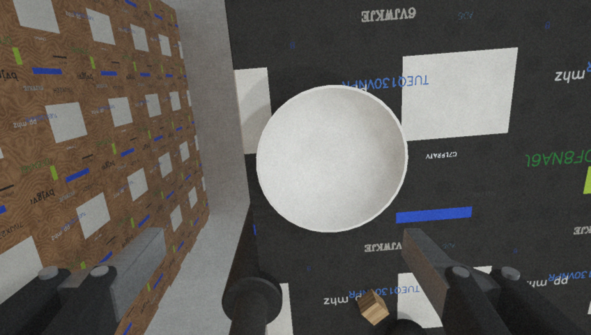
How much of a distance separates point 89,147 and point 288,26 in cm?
49.5

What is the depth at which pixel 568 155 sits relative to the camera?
41.7cm

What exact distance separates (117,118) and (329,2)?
593mm

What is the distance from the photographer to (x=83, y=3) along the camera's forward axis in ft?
2.070

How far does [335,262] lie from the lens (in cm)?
45.3

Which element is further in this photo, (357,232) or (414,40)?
(357,232)

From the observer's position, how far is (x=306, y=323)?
483mm

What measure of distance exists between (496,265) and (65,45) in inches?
32.93

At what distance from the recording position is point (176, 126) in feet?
3.576

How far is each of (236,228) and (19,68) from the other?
108.0 cm

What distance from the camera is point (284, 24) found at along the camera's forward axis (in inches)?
14.20

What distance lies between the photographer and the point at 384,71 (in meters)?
0.379

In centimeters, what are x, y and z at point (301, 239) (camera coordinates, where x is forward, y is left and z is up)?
(44.1, -0.9, -10.5)

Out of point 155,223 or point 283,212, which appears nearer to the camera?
point 283,212

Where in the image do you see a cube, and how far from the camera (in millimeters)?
(372, 307), 442 millimeters

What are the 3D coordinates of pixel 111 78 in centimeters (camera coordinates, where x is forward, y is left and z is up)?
(70.7, 43.0, 20.7)

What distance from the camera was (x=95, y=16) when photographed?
0.668 metres

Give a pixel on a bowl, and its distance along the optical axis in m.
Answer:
(332,158), 0.404 m

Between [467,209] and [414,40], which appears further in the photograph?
[467,209]
